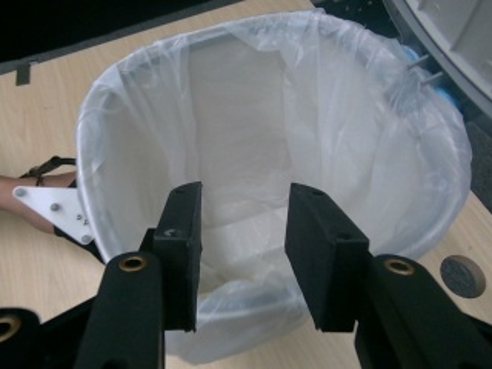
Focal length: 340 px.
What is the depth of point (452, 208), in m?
0.17
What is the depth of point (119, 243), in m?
0.17
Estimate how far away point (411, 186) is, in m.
0.19
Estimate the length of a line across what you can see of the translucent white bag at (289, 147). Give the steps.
Actual span ~ 20.4 cm
Endpoints: (102, 253), (422, 72)
Apparent span = sqrt((422 - 102)**2 + (253 - 72)**2) = 368 px
